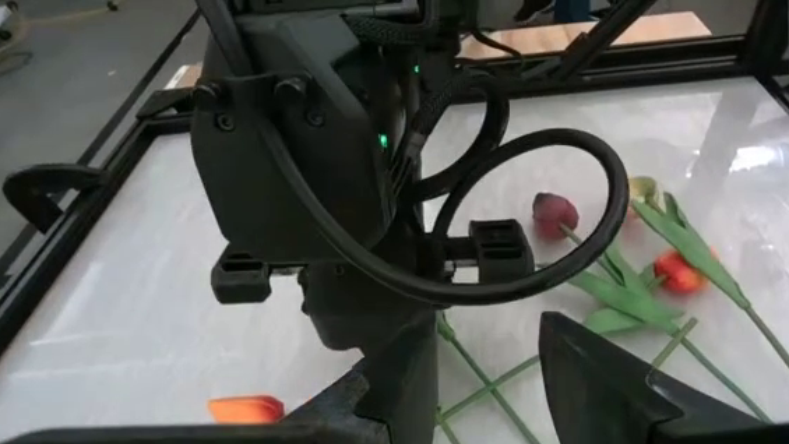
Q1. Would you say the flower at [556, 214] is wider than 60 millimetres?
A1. No.

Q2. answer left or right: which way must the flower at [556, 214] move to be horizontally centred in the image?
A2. Left.

